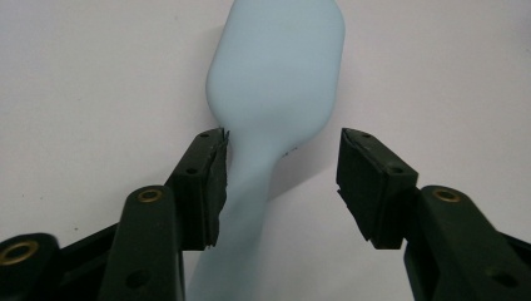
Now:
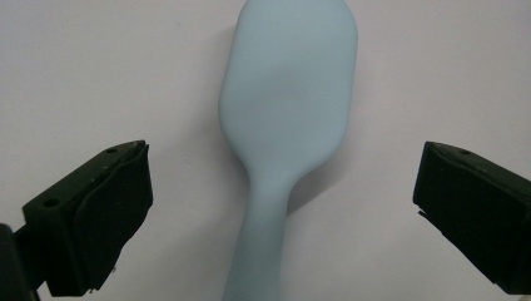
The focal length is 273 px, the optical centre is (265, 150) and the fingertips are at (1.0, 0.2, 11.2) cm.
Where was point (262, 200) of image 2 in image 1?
[247, 171]
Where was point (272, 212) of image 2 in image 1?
[256, 183]
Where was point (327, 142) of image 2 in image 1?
[312, 118]
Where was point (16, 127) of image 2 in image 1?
out of view
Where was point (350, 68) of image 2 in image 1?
[336, 54]
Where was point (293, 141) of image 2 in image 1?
[280, 115]
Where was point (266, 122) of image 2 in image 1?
[253, 96]
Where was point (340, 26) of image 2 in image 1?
[327, 18]
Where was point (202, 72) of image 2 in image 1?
[193, 62]
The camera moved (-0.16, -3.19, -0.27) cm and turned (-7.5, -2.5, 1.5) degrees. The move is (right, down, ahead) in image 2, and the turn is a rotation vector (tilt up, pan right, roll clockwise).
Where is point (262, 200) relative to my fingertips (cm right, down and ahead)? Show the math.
Match in image 1: (247, 171)
Lens distortion: small
With the camera's turn undone = (247, 171) rotated by (7.5, 2.5, -1.5) degrees = (259, 136)
Disparity in y = 136 - 200 = -64 px
Pixels from centre = 136 - 150 = -14 px
Depth = (focal length * move down - pixels from centre * move ahead) / disparity = (273 * (-3.19) - (-14) * (-0.27)) / (-64) = (-870.87 - 3.78) / (-64) = -874.65 / (-64) = 13.7 cm
Right of the camera = (x - centre x) * depth / focal length = (262 - 265) * 13.7 / 273 = -0.2 cm
Down from the camera = (y - centre y) * depth / focal length = (200 - 150) * 13.7 / 273 = 2.5 cm
From the fingertips = (right, down, depth) - fingertips = (-0.2, 2.5, 13.7) - (1.0, 0.2, 11.2) = (-1.2, 2.3, 2.5) cm
Would the fingertips close on that exact spot? no
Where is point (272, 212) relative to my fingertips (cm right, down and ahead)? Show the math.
Match in image 1: (256, 183)
Lens distortion: small
With the camera's turn undone = (256, 183) rotated by (7.5, 2.5, -1.5) degrees = (268, 147)
Disparity in y = 147 - 212 = -65 px
Pixels from centre = 147 - 150 = -3 px
Depth = (focal length * move down - pixels from centre * move ahead) / disparity = (273 * (-3.19) - (-3) * (-0.27)) / (-65) = (-870.87 - 0.81) / (-65) = -871.68 / (-65) = 13.4 cm
Right of the camera = (x - centre x) * depth / focal length = (272 - 265) * 13.4 / 273 = 0.3 cm
Down from the camera = (y - centre y) * depth / focal length = (212 - 150) * 13.4 / 273 = 3.0 cm
From the fingertips = (right, down, depth) - fingertips = (0.3, 3.0, 13.4) - (1.0, 0.2, 11.2) = (-0.7, 2.8, 2.2) cm
Would the fingertips close on that exact spot? no
